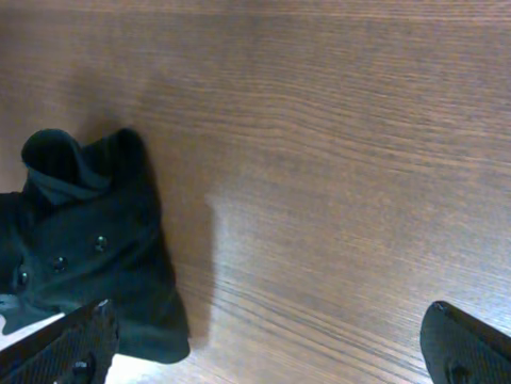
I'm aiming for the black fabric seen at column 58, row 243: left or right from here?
left
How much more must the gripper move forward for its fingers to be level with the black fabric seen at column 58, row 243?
about 171 mm
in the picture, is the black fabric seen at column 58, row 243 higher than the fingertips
yes
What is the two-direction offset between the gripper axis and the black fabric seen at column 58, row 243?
179 mm to the left / 89 mm down
